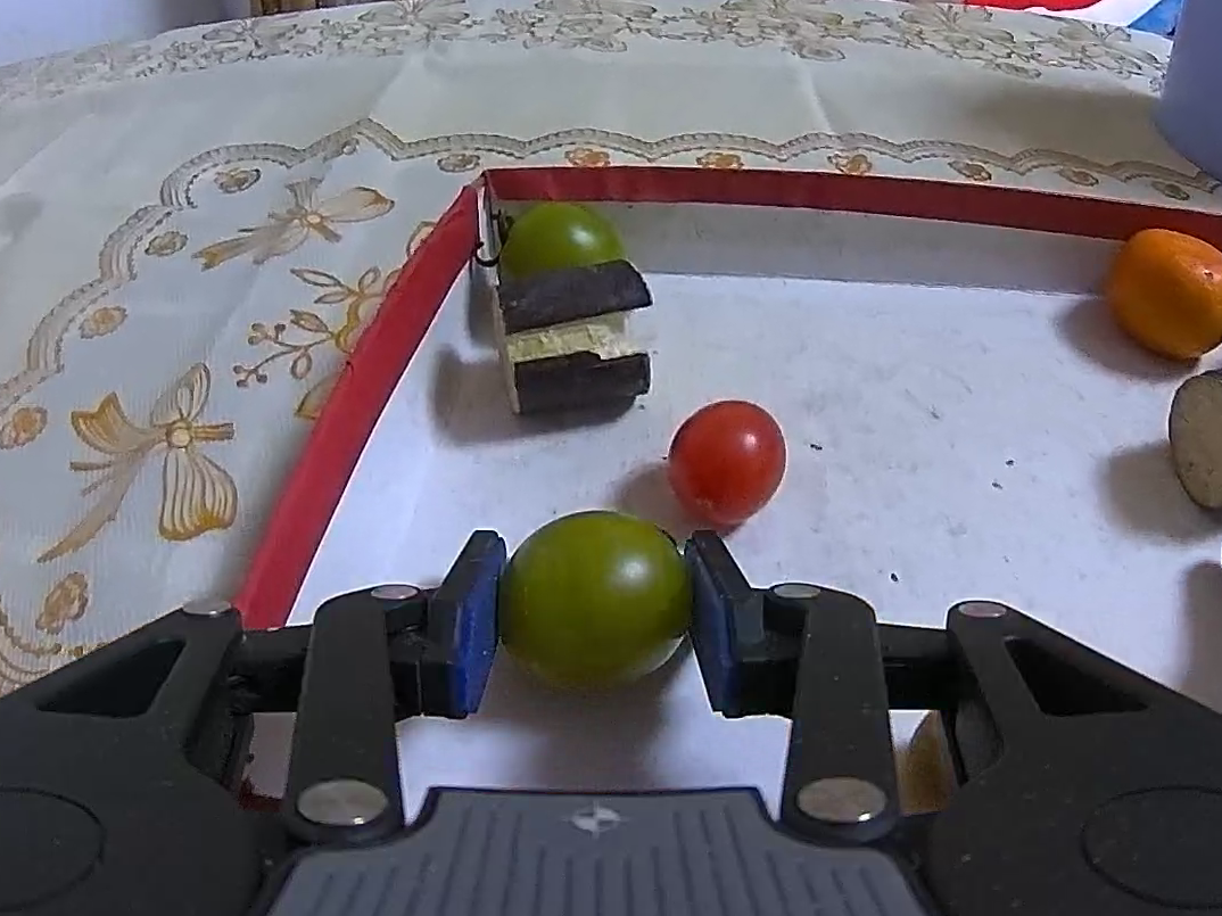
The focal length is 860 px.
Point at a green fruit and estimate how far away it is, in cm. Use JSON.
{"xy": [554, 234], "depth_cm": 22.8}
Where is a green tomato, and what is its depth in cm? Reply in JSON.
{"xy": [599, 584], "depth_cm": 13.0}
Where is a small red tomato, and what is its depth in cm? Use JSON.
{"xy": [725, 461], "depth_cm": 17.8}
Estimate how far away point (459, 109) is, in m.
0.386
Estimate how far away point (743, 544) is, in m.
0.184
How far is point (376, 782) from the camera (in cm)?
6.4
